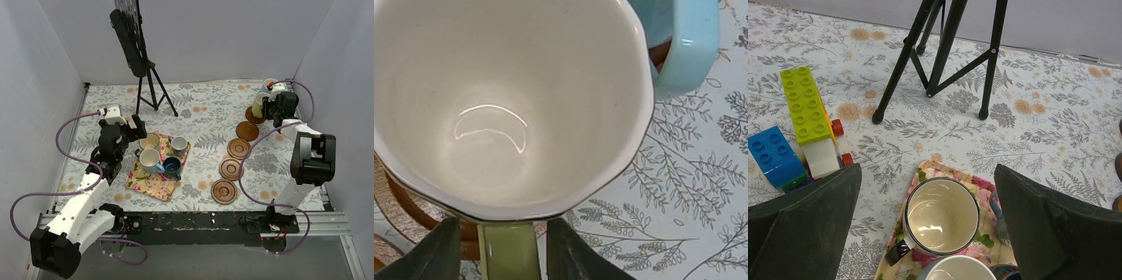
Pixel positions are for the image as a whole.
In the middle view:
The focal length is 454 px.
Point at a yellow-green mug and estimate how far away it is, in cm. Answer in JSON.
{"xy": [501, 84], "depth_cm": 16.6}
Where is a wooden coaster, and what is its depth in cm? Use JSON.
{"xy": [394, 202], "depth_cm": 22.4}
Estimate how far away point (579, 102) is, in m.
0.151
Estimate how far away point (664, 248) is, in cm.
24.0
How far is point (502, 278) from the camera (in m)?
0.128
